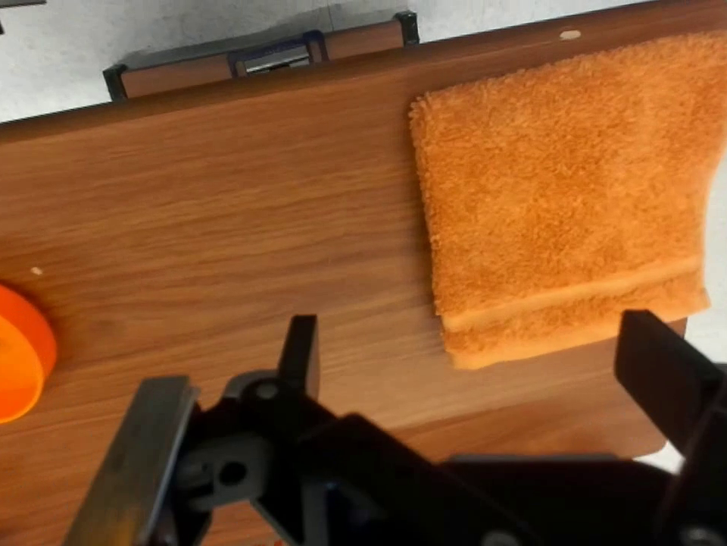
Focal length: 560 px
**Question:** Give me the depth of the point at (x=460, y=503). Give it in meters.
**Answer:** Depth: 0.075 meters.

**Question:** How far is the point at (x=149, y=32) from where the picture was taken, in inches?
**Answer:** The point at (x=149, y=32) sits about 39.3 inches away.

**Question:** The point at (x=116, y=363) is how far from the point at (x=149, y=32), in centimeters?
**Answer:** Close to 83.6 centimeters.

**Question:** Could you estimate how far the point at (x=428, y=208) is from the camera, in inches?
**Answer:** Estimated at 12.8 inches.

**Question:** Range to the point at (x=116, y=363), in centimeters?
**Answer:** 35.4 centimeters, roughly.

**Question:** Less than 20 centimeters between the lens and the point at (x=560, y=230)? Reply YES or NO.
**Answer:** NO.

